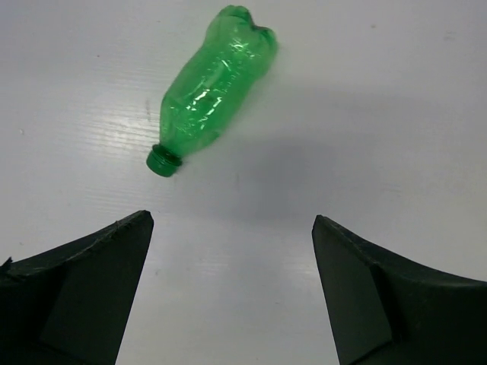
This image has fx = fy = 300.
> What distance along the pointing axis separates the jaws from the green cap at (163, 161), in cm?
Around 10.4 centimeters forward.
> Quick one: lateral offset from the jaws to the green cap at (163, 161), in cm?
6.7 centimeters left, roughly.
